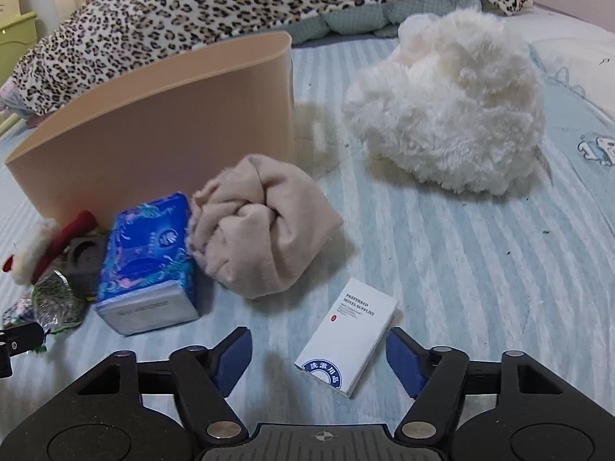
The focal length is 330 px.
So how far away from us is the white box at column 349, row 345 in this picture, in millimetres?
166 millimetres
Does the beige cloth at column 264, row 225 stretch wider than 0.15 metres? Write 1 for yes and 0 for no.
0
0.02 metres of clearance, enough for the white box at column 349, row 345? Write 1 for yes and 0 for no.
0
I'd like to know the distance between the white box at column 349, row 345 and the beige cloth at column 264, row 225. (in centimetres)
7.6 centimetres
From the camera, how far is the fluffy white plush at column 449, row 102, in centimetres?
20.3 centimetres
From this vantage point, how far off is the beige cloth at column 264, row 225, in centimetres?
16.8 centimetres
